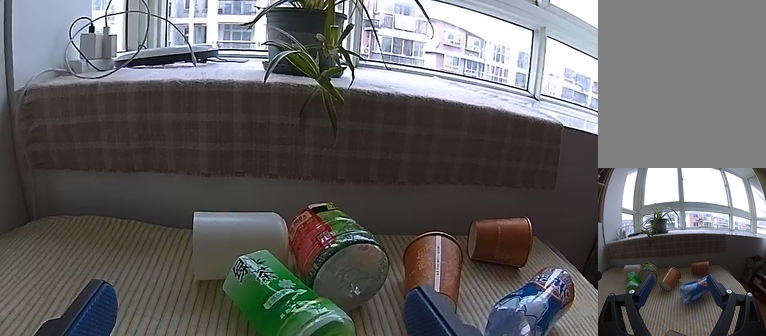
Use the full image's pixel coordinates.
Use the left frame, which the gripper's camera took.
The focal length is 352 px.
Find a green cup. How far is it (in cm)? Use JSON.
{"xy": [290, 316], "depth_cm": 24.3}
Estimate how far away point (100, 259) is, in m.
0.384
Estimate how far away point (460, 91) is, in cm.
55.7
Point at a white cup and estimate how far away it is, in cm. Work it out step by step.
Pixel: (235, 243)
Edges: (192, 245), (288, 245)
Apparent span = 288 - 192 = 96 px
Real span ~ 9.5 cm
Distance = focal length * real span / apparent span = 352 * 9.5 / 96 = 34.8 cm
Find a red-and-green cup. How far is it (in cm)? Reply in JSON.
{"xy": [338, 254], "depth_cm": 29.9}
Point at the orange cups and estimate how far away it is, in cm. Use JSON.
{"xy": [433, 262], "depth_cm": 31.1}
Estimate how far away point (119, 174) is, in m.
0.489
